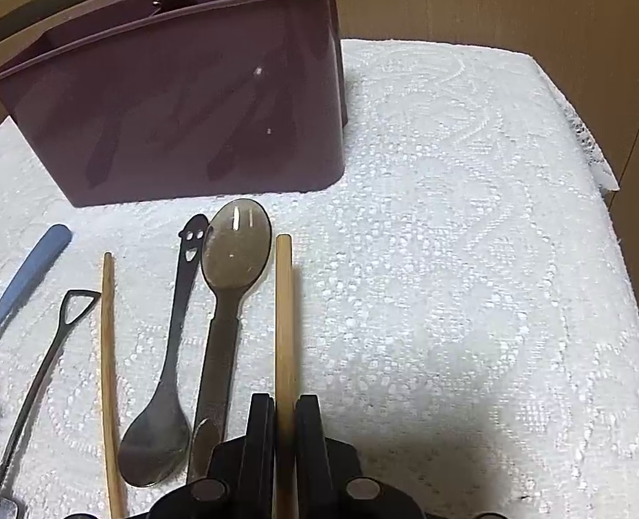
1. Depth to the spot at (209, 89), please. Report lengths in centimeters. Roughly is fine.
17
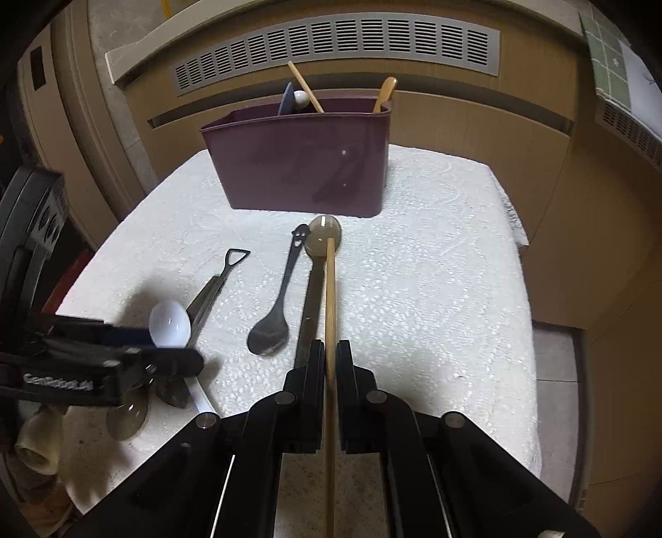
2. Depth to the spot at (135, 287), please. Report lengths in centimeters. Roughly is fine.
22
